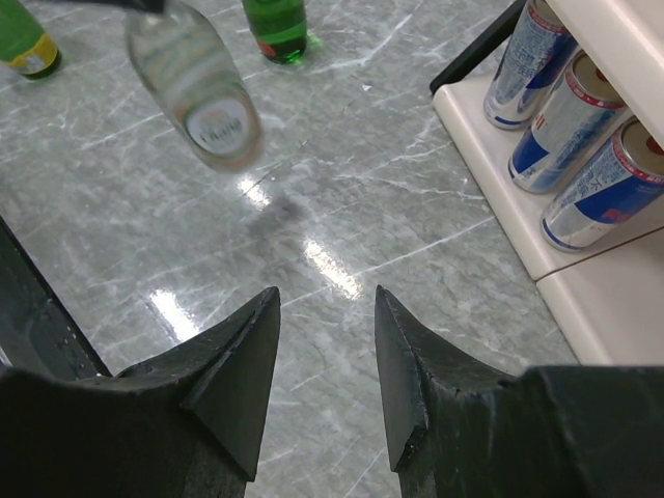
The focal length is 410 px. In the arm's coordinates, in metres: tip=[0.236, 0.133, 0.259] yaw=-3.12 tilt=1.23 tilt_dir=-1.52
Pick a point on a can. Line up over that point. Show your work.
Can: pixel (582, 106)
Where the gripper would land: (359, 359)
Error right in the image ≈ 0.170 m
Error up in the image ≈ 0.162 m
Image right, in the arm's axes = (cos(yaw), sin(yaw)) = (cos(-3.12), sin(-3.12)) = (-1.000, -0.022)
Image up, in the arm's axes = (-sin(yaw), cos(yaw)) = (0.022, -1.000)
Move = error right × image right + error up × image up = 0.170 × (-1.000, -0.022) + 0.162 × (0.022, -1.000) = (-0.166, -0.166) m
New position = tip + move = (0.236, 0.133) + (-0.166, -0.166) = (0.070, -0.033) m
Distance to move = √((-0.166)² + (-0.166)²) = 0.235 m
Lined up before the move (within 0.02 m)? 0.235 ≥ 0.02, so no
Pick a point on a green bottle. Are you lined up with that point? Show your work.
Green bottle: pixel (277, 21)
Where the gripper would land: (359, 359)
Error right in the image ≈ -0.084 m
Error up in the image ≈ 0.358 m
Image right, in the arm's axes = (cos(yaw), sin(yaw)) = (cos(-3.12), sin(-3.12)) = (-1.000, -0.022)
Image up, in the arm's axes = (-sin(yaw), cos(yaw)) = (0.022, -1.000)
Move = error right × image right + error up × image up = -0.084 × (-1.000, -0.022) + 0.358 × (0.022, -1.000) = (0.092, -0.356) m
New position = tip + move = (0.236, 0.133) + (0.092, -0.356) = (0.328, -0.223) m
Distance to move = √(0.092² + (-0.356)²) = 0.368 m
Lined up (within 0.02 m)? 0.368 ≥ 0.02, so no
